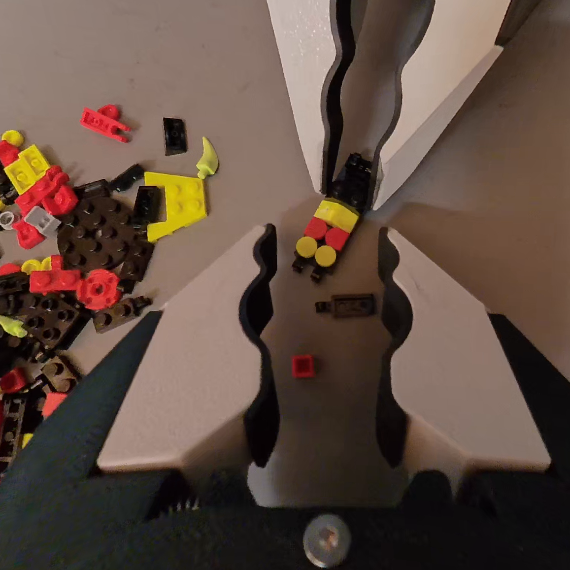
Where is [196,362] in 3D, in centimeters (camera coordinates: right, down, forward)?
(-1.7, 1.6, 8.4)

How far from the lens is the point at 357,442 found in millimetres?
141

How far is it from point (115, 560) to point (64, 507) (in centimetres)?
1.5

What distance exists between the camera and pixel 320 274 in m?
0.152

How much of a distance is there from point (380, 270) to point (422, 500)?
3.37 inches

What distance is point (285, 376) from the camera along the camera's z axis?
0.151 m

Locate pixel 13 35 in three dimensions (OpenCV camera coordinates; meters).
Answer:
(-0.129, -0.121, 0.207)

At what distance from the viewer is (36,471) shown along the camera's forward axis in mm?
68

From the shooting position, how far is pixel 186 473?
66 millimetres

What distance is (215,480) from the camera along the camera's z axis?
0.224 ft

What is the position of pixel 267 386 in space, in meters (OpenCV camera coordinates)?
(-0.003, 0.019, 0.078)

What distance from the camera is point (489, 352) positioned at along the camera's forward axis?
79 mm

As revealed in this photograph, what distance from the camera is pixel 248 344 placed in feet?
0.284

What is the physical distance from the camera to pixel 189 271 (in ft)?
0.544
